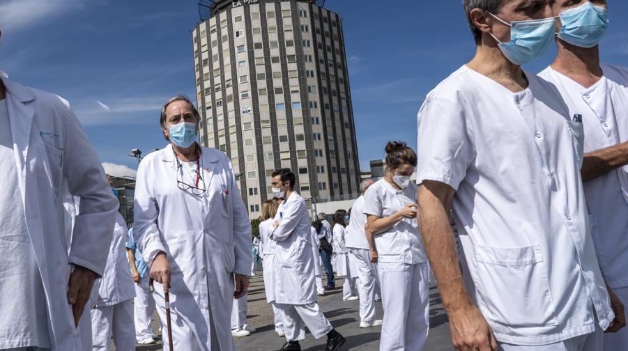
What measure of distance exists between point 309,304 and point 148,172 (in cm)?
390

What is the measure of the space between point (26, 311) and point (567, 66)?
2835 millimetres

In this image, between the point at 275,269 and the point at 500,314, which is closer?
the point at 500,314

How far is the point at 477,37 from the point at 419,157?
61 cm

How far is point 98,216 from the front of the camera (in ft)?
8.51

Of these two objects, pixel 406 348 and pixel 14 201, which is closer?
pixel 14 201

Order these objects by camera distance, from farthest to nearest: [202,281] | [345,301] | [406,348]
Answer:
[345,301]
[406,348]
[202,281]

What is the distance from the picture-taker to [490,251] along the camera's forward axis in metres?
2.21

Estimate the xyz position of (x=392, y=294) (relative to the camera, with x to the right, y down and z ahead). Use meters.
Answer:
(0.79, 1.21, 6.22)

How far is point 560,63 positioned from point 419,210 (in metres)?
1.49

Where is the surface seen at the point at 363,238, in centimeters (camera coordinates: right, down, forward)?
(85, 110, 1057)

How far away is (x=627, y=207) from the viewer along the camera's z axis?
2884 mm

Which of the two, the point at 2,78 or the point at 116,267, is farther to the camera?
the point at 116,267

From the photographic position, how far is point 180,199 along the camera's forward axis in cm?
463

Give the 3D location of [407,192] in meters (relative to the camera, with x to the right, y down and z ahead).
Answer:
(1.02, 0.19, 6.65)

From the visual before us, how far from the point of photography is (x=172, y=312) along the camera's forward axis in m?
4.50

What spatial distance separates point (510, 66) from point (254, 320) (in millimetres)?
10385

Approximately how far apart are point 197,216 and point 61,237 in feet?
7.07

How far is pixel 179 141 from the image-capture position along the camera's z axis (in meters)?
4.89

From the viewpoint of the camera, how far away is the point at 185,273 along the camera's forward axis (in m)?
4.48

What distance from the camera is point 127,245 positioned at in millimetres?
8375

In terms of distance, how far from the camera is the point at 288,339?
323 inches

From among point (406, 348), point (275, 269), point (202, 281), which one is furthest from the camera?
point (275, 269)
